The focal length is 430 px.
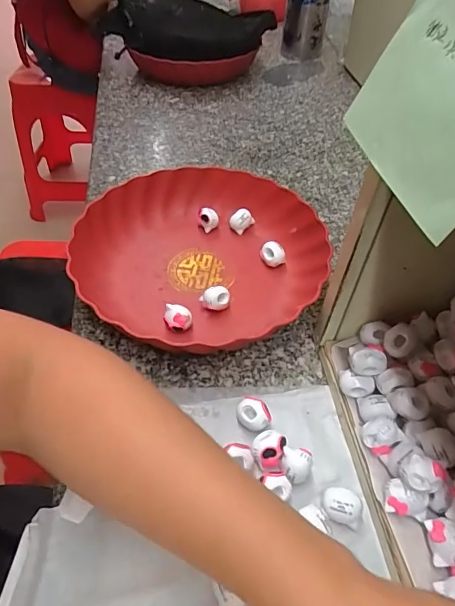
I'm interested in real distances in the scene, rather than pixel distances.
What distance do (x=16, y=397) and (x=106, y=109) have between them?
61.4 cm

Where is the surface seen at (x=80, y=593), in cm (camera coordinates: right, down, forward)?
(-8.7, 17.3, 25.3)

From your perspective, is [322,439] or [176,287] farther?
[176,287]

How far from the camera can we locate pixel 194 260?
0.45 m

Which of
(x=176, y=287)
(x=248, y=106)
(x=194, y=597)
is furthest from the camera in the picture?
(x=248, y=106)

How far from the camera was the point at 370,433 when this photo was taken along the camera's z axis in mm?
298

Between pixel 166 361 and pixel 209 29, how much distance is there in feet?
2.02

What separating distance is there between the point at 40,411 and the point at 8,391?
20 millimetres

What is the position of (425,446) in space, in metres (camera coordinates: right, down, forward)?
(0.130, 0.095, 0.286)

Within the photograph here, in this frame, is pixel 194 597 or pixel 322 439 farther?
pixel 322 439

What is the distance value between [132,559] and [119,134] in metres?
0.57

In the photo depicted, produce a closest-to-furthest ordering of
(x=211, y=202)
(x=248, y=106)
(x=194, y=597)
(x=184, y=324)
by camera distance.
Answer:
(x=194, y=597), (x=184, y=324), (x=211, y=202), (x=248, y=106)

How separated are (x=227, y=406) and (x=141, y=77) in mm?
664

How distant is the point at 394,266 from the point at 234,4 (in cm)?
107.9

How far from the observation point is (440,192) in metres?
0.17

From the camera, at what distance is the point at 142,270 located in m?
0.44

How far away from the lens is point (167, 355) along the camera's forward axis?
1.231ft

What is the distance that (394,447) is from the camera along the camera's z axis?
297 millimetres

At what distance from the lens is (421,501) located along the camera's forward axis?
0.892 feet

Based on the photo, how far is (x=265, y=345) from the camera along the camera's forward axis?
1.269 ft

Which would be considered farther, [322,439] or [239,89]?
[239,89]

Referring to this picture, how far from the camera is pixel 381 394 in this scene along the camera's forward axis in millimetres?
321

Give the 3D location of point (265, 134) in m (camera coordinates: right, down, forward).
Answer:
(0.058, -0.258, 0.652)
